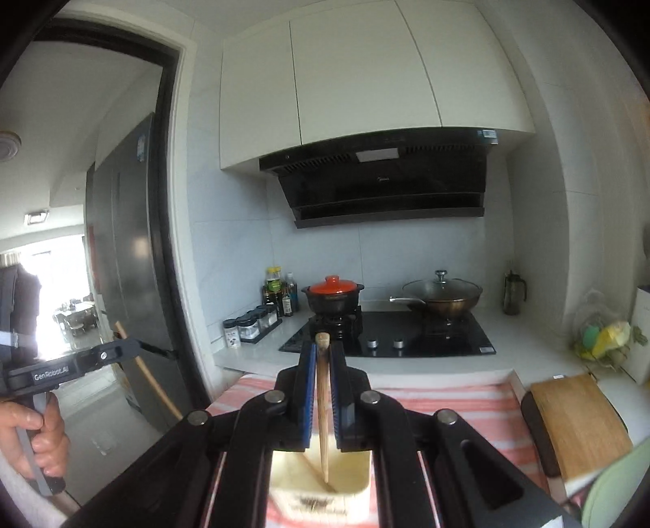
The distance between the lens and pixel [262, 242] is 126 centimeters.
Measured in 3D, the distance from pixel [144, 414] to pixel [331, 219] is 185 centimeters.
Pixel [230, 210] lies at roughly 100 centimeters from the camera.
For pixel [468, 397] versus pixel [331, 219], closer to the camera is pixel [468, 397].
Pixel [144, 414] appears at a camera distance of 129 centimeters.
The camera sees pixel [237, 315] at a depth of 104 centimeters.
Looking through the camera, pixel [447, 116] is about 61 centimeters away.
